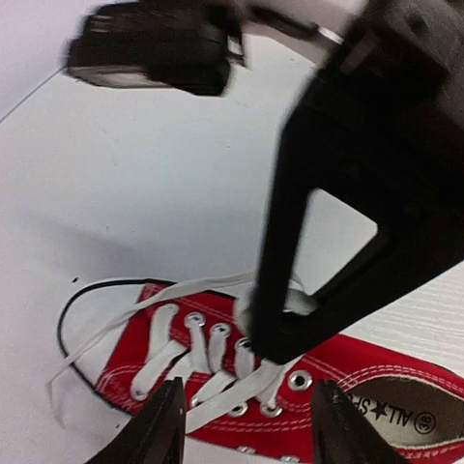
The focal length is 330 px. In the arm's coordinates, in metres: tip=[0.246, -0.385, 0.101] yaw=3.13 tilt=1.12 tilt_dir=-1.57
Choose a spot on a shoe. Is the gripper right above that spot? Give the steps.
Shoe: pixel (248, 401)
Where the gripper would land: (258, 409)
Offset right in the image ≈ -0.004 m
Offset up in the image ≈ 0.004 m
Image right, in the arm's axes = (cos(yaw), sin(yaw)) = (cos(3.13), sin(3.13)) = (-1.000, 0.012)
Image up, in the arm's axes = (-sin(yaw), cos(yaw)) = (-0.012, -1.000)
Move = offset right * image right + offset up * image up = -0.004 * (-1.000, 0.012) + 0.004 * (-0.012, -1.000) = (0.004, -0.004) m
Target = tip + move = (0.246, -0.385) + (0.004, -0.004) = (0.250, -0.389) m
Distance to move = sqrt(0.004^2 + (-0.004)^2) = 0.006 m
Lined up (within 0.02 m)? 0.006 < 0.02, so yes
